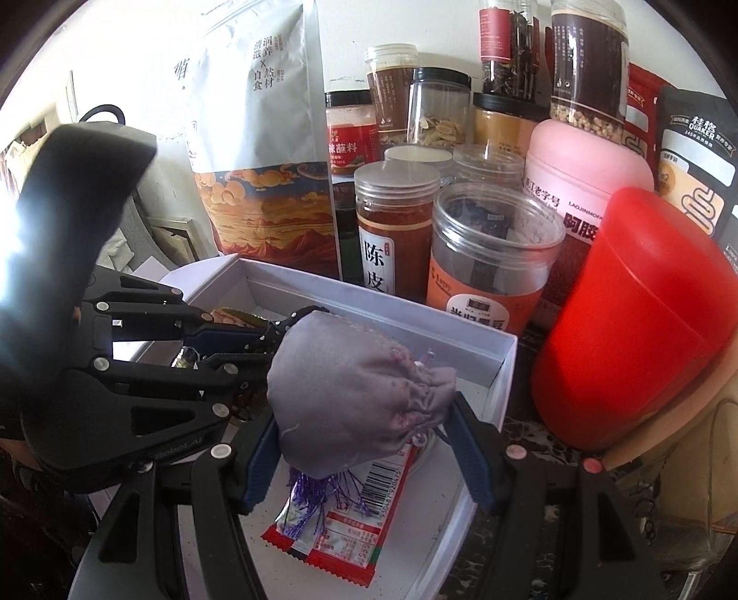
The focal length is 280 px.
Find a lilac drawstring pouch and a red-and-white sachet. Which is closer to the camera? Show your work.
Lilac drawstring pouch: at (350, 393), depth ≈ 8.5 cm
Red-and-white sachet: at (350, 531), depth ≈ 10.8 cm
Comparison: 8.5 < 10.8
Closer: lilac drawstring pouch
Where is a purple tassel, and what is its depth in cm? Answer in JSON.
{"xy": [322, 494], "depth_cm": 12.2}
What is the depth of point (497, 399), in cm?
13.6
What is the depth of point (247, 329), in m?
0.15
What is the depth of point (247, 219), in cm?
19.9
